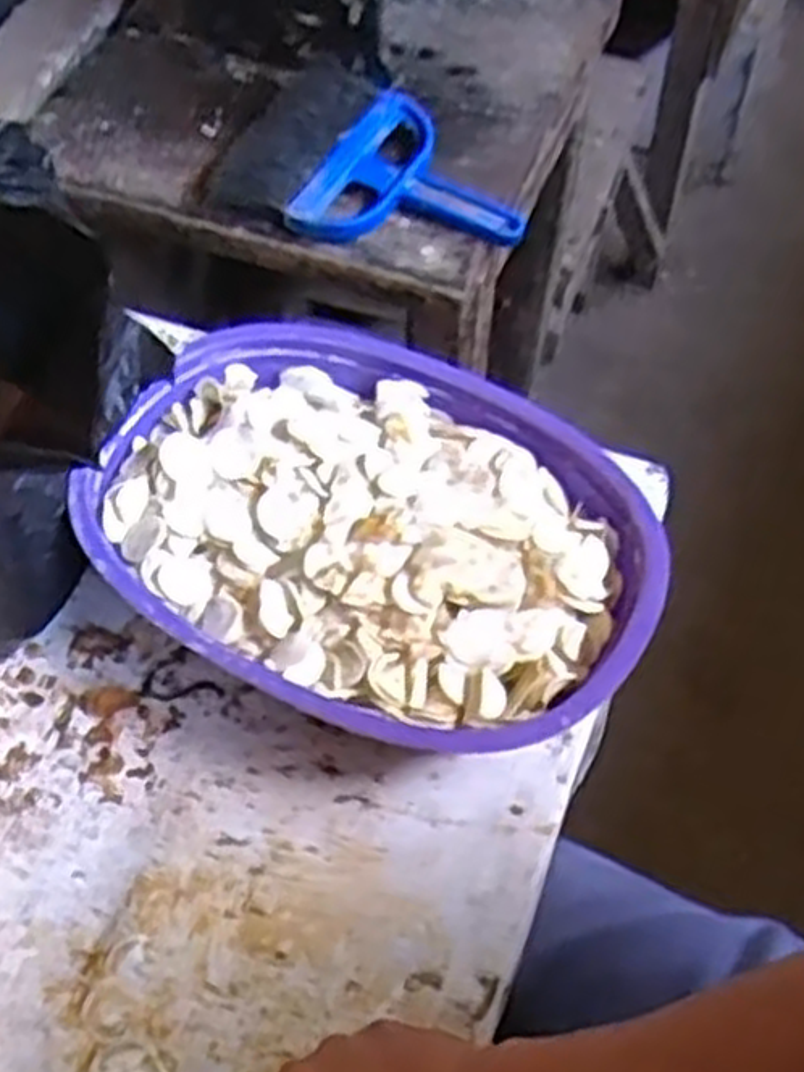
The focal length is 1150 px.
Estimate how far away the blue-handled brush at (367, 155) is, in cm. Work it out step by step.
Opposite edges: (237, 135), (525, 233)
Real span across the view: about 20.9 cm
Span in pixels = sqrt((525 - 237)^2 + (233 - 135)^2) = 304 px
Depth = focal length * real span / span in pixels = 1150 * 20.9 / 304 = 79.1 cm
